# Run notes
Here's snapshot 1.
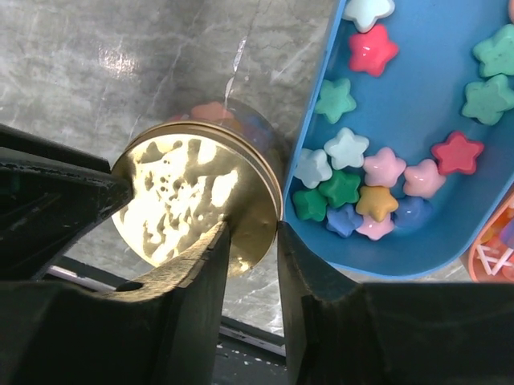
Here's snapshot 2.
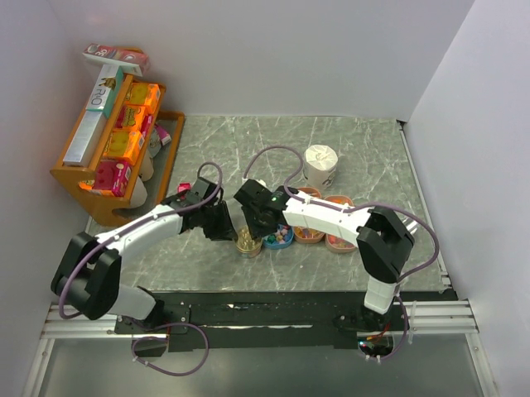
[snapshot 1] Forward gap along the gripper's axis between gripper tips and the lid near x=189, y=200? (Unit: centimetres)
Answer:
0.7 centimeters
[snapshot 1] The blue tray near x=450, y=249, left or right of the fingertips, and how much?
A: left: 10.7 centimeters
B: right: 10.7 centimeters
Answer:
B
